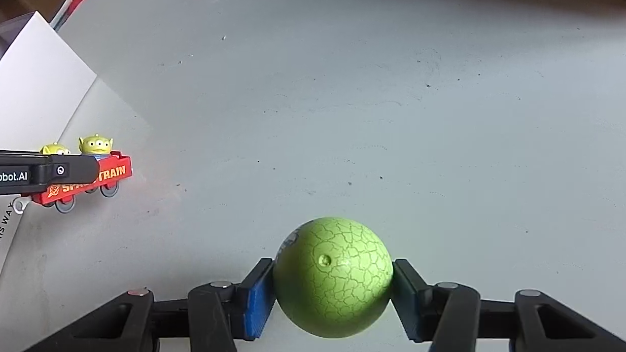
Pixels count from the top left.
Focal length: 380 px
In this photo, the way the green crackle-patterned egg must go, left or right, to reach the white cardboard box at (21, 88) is left.
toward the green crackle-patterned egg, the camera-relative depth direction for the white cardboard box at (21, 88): closer
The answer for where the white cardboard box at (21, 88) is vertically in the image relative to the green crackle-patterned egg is up.
